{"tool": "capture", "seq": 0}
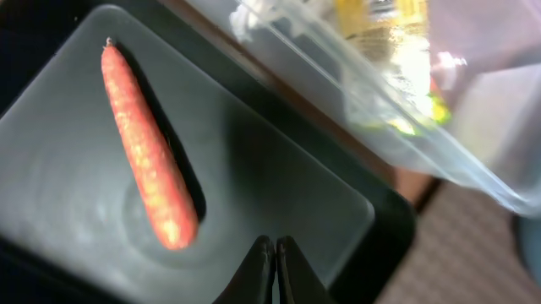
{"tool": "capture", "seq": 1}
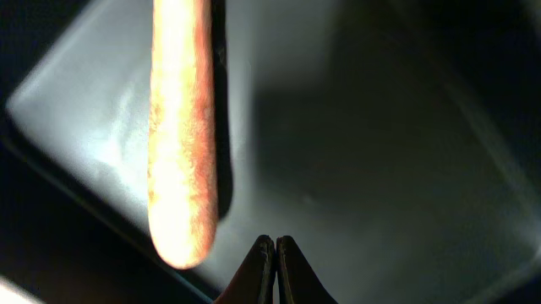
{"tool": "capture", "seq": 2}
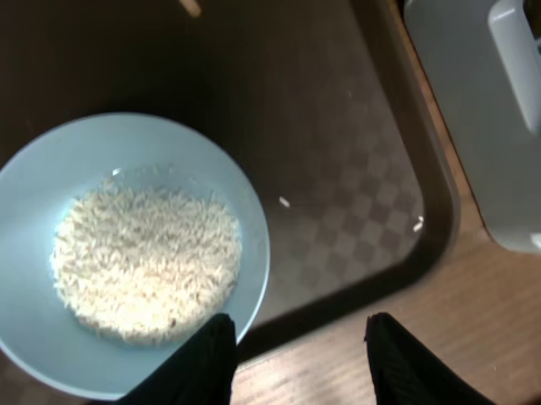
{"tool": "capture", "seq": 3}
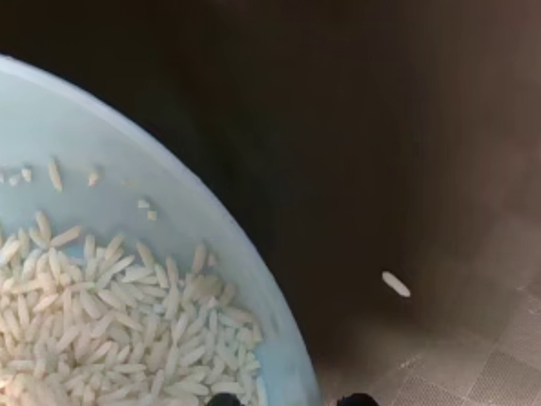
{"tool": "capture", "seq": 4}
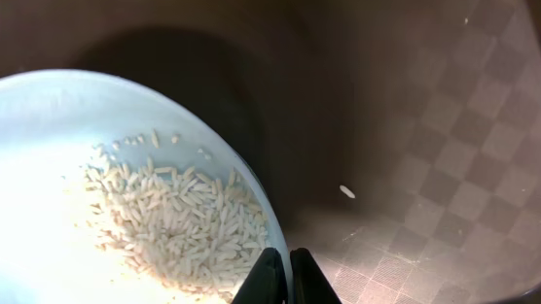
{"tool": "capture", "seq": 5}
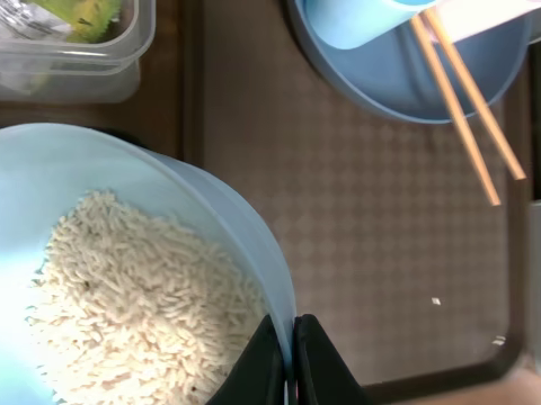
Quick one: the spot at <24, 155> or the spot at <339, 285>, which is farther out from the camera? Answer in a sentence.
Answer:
The spot at <339, 285> is more distant.
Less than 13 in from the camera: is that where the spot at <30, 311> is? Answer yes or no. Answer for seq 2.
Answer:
yes
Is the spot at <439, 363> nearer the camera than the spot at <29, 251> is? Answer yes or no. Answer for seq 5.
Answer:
no
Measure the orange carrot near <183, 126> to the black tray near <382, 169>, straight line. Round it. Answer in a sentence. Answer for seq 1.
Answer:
It's about 4 in.
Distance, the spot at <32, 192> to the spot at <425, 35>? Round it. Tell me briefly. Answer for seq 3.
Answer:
3 in or so.
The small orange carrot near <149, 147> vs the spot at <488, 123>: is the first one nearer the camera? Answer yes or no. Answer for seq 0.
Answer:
yes
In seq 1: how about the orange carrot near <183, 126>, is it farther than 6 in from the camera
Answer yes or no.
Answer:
no
